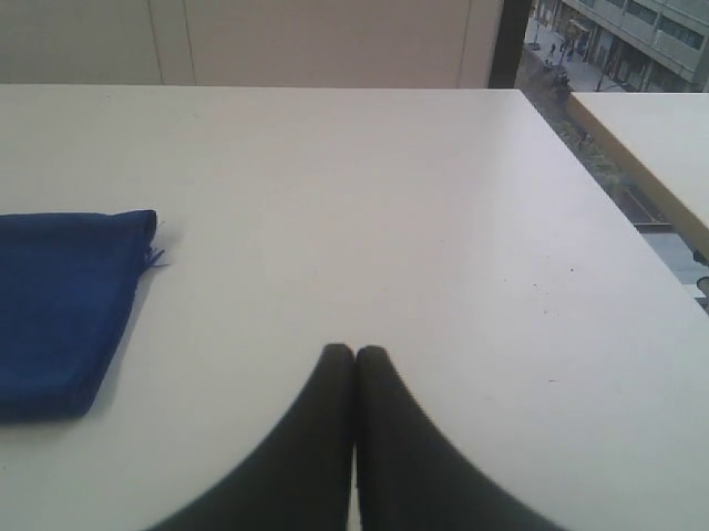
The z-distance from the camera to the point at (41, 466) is 273 mm.
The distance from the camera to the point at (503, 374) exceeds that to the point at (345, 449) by 240 mm.
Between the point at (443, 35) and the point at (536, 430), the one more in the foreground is the point at (536, 430).
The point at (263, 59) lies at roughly 809 mm from the camera.
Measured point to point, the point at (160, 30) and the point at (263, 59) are 147 mm apart.
